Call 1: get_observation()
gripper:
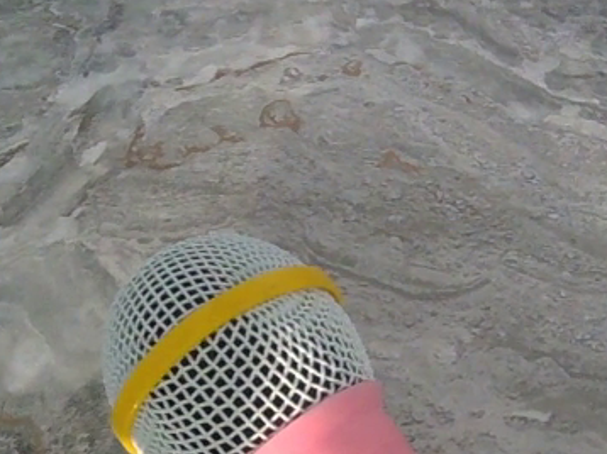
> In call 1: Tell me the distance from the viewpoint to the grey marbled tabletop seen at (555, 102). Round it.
22 cm
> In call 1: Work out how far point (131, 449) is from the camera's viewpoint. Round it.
12 cm
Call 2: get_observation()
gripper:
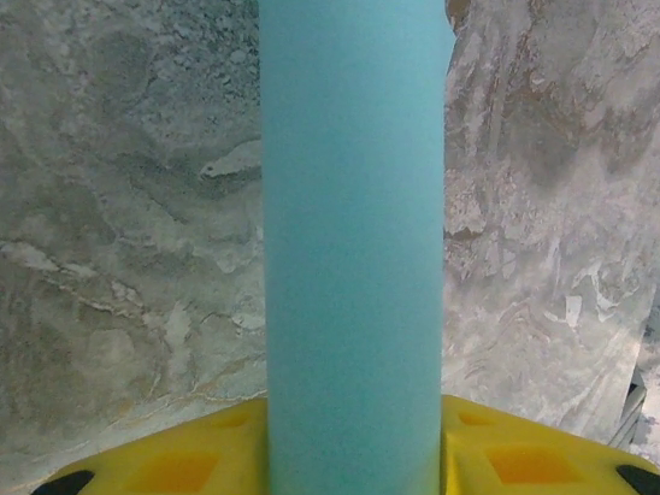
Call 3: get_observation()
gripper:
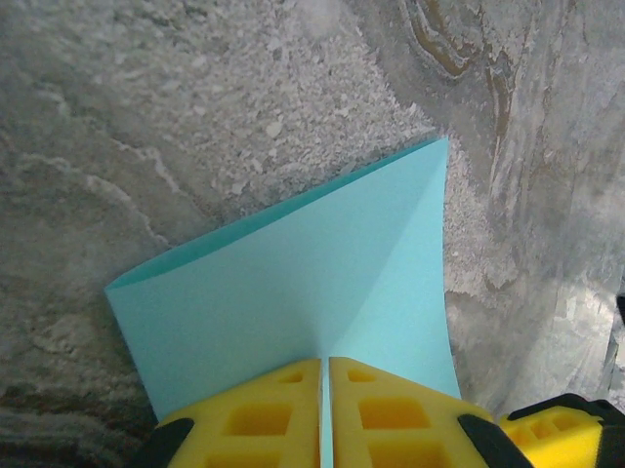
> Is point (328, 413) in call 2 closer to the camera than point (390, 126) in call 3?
yes
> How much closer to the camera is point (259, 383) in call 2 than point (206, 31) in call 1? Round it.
13 cm
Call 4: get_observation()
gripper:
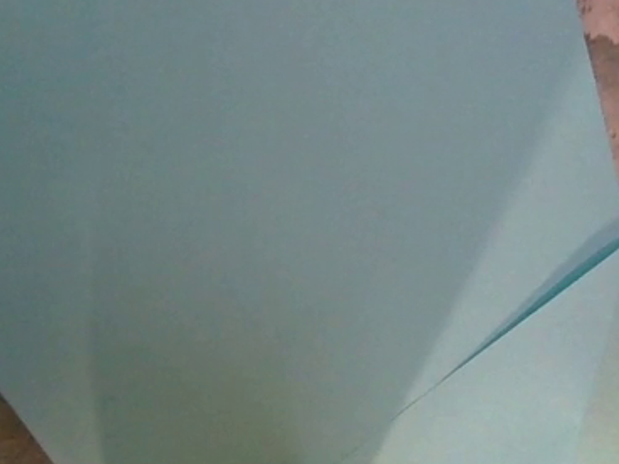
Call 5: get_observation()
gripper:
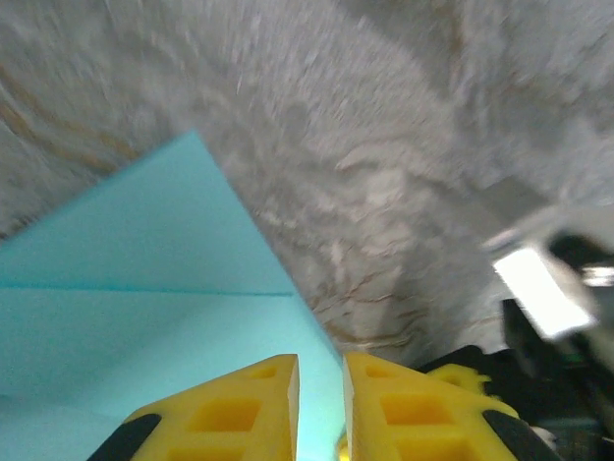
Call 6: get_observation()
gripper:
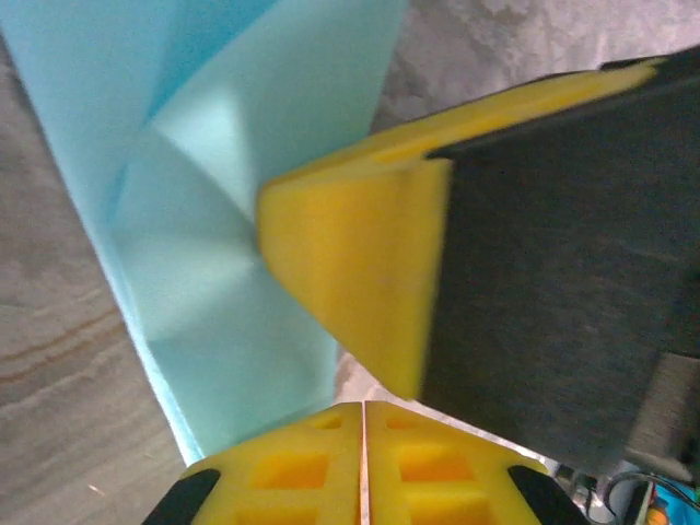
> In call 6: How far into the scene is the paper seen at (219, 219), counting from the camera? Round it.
7 cm
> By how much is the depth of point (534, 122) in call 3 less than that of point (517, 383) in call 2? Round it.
8 cm
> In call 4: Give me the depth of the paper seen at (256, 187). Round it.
8 cm
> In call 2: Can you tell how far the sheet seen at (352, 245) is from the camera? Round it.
6 cm
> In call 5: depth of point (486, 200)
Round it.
13 cm
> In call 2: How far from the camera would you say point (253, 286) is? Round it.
11 cm
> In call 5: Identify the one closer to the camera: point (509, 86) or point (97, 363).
point (97, 363)
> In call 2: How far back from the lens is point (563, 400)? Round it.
32 cm
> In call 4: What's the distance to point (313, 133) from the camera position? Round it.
9 cm
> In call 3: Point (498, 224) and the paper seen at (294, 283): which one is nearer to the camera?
the paper seen at (294, 283)
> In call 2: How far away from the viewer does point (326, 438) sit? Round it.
6 cm
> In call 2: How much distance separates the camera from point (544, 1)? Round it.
17 cm
